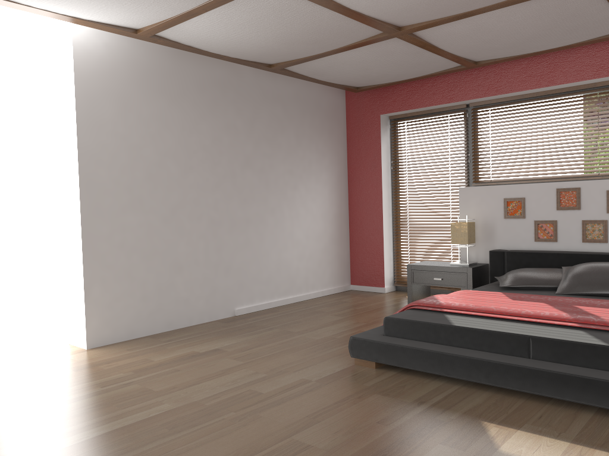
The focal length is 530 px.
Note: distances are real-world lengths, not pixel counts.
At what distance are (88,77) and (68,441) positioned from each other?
2.75 meters

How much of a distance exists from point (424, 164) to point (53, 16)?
4.06 meters

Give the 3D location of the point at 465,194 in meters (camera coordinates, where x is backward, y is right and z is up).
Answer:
(-5.42, 1.66, 0.35)

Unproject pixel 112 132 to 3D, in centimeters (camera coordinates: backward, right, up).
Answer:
(-419, -153, 76)

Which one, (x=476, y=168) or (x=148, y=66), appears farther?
(x=476, y=168)

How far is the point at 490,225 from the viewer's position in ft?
17.3

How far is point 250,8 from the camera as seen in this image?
137 inches

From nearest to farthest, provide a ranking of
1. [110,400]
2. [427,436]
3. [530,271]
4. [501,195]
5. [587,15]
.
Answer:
[427,436], [110,400], [587,15], [530,271], [501,195]

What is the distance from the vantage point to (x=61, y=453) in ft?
7.47

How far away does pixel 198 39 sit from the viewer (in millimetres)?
4058

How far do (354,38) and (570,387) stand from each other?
294cm

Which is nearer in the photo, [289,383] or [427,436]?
[427,436]

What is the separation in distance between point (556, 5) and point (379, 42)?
133 centimetres

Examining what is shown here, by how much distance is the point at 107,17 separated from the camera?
11.7 feet

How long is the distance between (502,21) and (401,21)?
73 cm

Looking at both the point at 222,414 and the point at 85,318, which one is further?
the point at 85,318

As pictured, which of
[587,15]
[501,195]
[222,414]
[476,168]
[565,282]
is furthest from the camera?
[476,168]

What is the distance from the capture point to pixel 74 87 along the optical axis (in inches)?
156

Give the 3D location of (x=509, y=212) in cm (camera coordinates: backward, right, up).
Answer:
(-513, 200, 15)

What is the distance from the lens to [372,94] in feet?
20.5

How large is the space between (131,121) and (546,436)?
12.0 ft

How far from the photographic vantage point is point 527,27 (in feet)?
12.9

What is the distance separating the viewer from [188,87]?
4.74 metres
